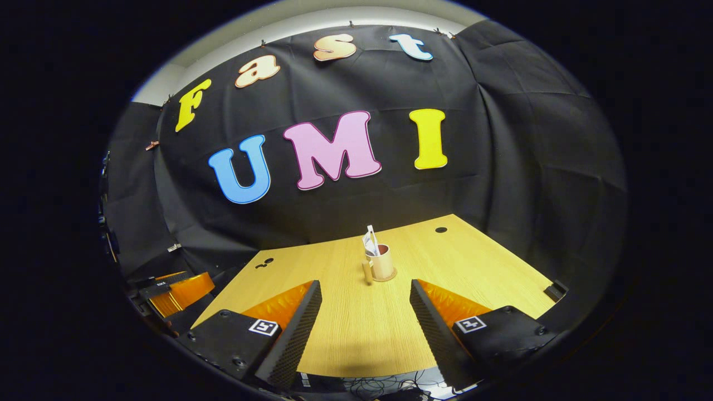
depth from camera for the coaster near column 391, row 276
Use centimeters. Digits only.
50.0
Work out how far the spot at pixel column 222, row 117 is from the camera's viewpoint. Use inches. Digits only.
21.2
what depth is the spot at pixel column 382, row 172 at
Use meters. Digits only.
0.732
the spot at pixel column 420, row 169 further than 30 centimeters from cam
yes
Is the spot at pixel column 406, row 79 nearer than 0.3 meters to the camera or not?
no
